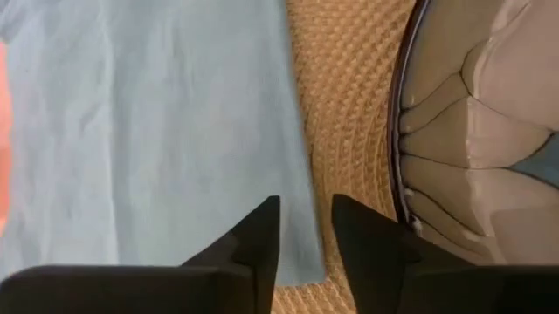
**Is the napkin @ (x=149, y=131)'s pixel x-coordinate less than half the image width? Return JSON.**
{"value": "yes"}

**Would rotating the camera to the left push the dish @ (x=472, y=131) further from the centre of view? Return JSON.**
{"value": "yes"}

